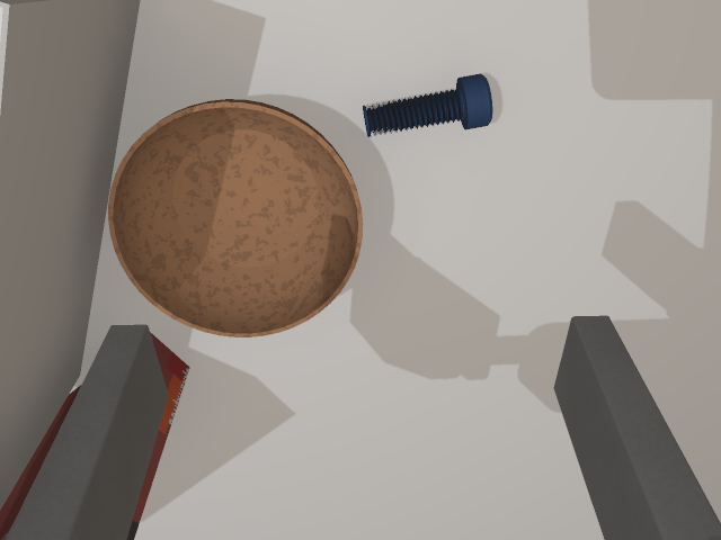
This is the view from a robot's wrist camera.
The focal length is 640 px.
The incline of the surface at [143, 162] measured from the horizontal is 66°.
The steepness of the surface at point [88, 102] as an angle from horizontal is 90°.
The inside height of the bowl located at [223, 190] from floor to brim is 3.0 cm.
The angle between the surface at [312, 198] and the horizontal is 1°.
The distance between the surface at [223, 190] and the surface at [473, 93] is 10.0 cm.
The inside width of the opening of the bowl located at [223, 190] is 8.3 cm.
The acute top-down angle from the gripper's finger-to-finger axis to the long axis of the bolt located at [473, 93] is 9°.
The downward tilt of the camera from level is 65°.
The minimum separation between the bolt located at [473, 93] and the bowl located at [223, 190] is 1.4 cm.
